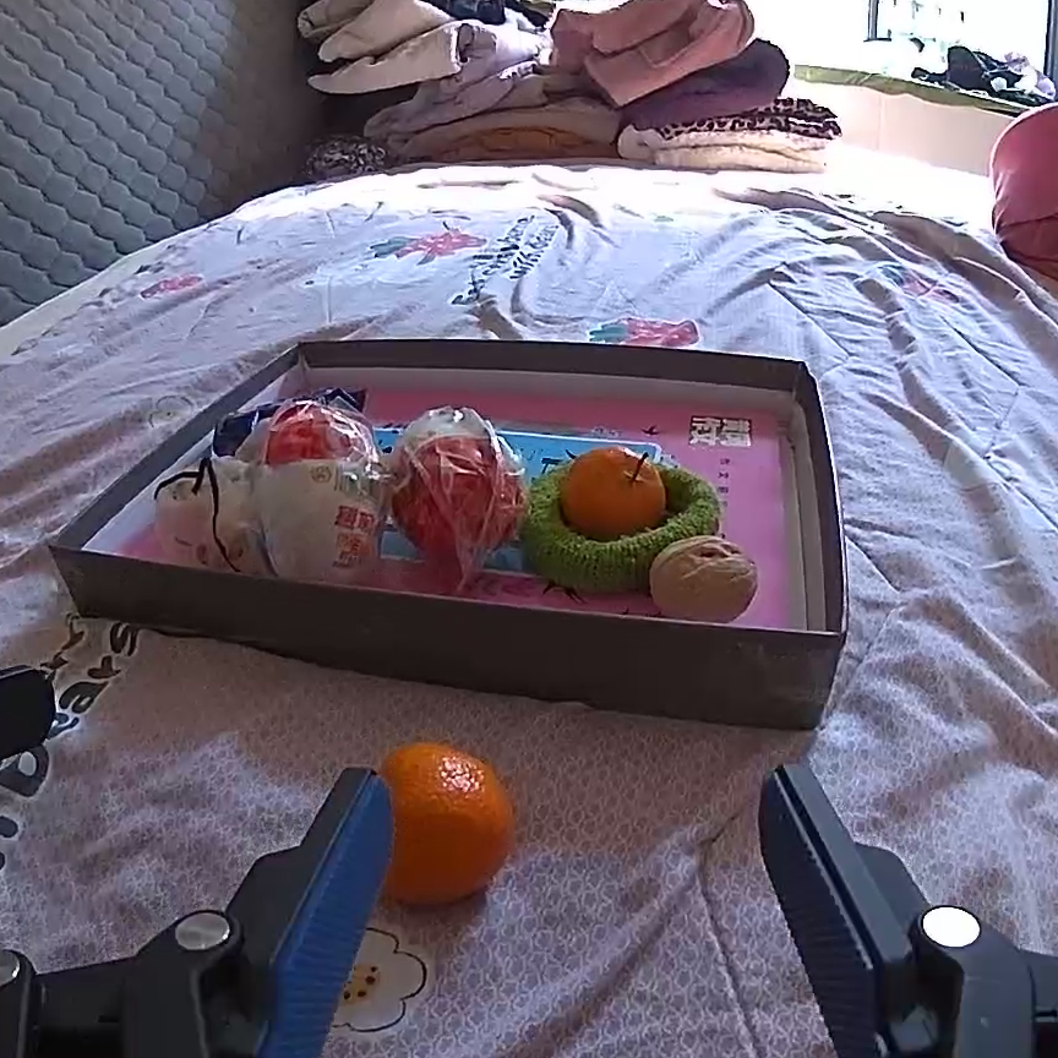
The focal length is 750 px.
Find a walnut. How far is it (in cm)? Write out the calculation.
Location: (704, 573)
Edge pixels: (647, 572), (758, 583)
Apparent span = √((758 - 647)² + (583 - 572)²) = 112 px
True span ≈ 3.6 cm
Depth = focal length · true span / apparent span = 750 · 3.6 / 112 = 24.1 cm
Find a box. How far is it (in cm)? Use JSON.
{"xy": [465, 643], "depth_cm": 22.8}
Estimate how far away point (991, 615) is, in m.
0.256
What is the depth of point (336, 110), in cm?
121.7
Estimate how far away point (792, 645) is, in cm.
20.6
